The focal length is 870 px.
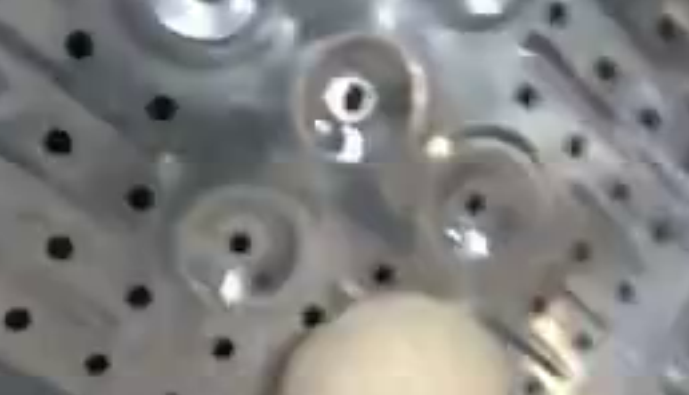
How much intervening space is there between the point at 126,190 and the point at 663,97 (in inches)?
6.55

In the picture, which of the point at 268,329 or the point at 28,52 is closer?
the point at 28,52

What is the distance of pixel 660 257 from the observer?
0.29 meters

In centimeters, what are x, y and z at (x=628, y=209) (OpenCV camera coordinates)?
(9.4, 0.4, 28.2)

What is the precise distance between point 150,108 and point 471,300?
0.11 m

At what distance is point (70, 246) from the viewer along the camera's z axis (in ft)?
0.78

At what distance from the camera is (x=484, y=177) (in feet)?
0.86

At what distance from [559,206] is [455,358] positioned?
65mm

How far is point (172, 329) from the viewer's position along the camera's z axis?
0.25 m

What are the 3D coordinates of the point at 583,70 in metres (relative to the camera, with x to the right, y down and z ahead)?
(0.073, -0.038, 0.263)

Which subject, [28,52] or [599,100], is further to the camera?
[599,100]

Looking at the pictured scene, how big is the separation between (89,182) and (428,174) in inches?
3.70

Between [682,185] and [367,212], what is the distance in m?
0.11

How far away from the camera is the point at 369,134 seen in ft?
0.81

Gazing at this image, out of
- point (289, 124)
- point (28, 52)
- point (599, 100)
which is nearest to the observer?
point (28, 52)

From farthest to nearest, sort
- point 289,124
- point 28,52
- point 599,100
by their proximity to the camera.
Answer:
1. point 599,100
2. point 289,124
3. point 28,52

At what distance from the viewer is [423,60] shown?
247 mm

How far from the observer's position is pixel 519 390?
28.7cm

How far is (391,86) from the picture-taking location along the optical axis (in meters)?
0.25

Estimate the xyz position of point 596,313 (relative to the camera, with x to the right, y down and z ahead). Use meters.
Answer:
(0.086, 0.039, 0.289)

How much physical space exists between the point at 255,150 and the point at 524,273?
0.317 feet

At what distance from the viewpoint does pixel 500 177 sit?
0.27 m

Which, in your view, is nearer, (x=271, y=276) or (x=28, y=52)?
(x=28, y=52)
